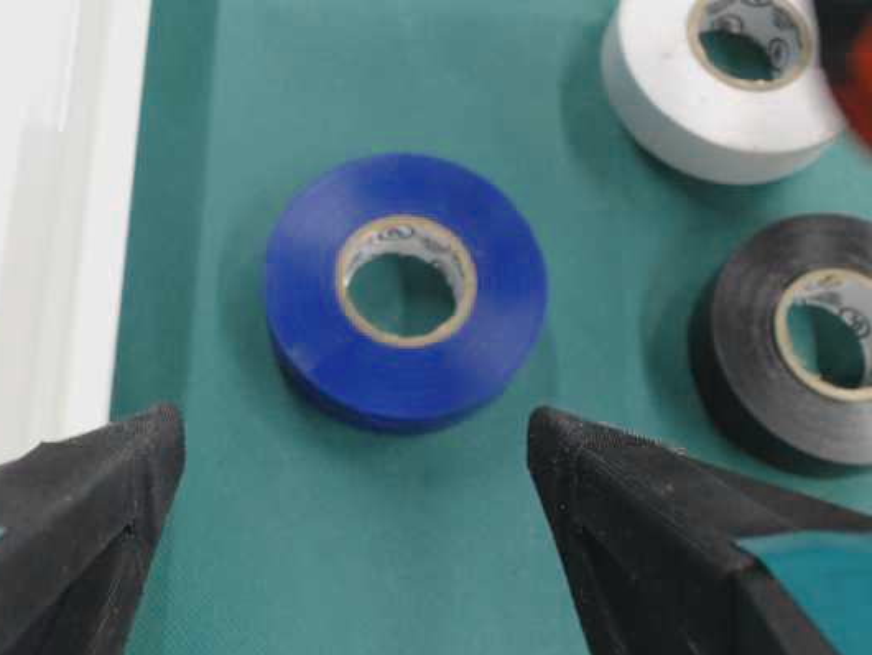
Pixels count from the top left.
Input: How wide do my fingers need to spread to hold the blue roll near (405,204)?
Output: roughly 0.072 metres
Input: How far off is the blue roll near (405,204) from the white roll near (719,127)?
Output: roughly 0.091 metres
